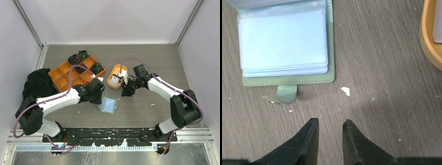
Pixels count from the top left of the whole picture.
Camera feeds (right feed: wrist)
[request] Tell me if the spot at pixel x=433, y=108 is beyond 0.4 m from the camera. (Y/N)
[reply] N
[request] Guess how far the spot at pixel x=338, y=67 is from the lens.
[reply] That's 0.218 m.
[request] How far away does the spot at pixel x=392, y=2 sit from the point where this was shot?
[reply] I'd estimate 0.204 m.
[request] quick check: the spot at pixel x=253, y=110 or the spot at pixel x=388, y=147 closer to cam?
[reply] The spot at pixel x=388, y=147 sits closer.
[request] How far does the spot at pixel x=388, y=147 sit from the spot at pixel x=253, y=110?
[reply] It's about 0.147 m.
